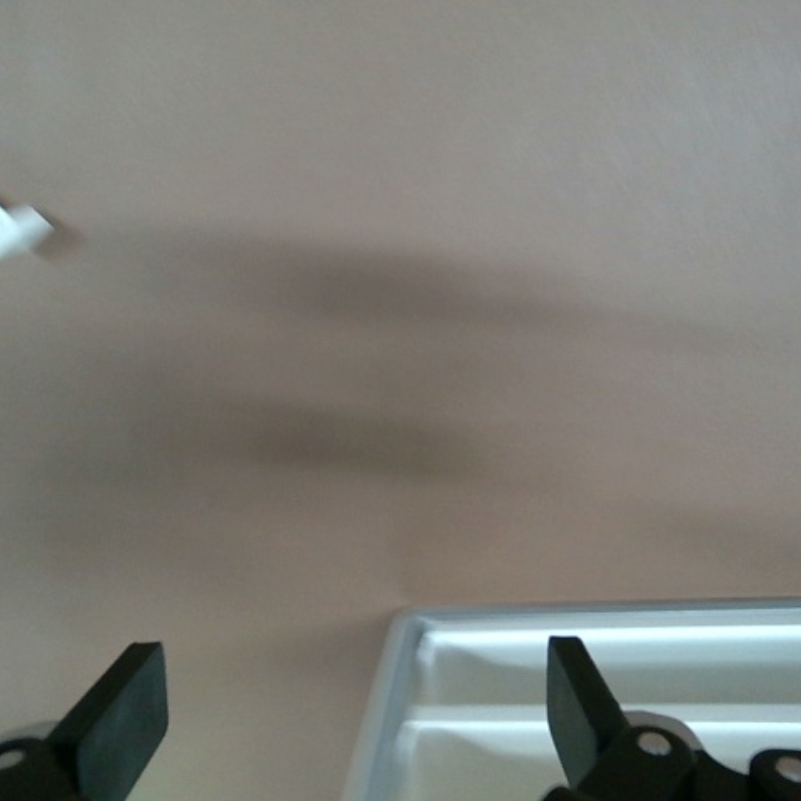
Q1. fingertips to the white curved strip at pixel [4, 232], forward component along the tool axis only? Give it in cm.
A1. 18.5 centimeters

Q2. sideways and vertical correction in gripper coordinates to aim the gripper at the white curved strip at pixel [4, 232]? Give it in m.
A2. left 0.198 meters, up 0.138 meters

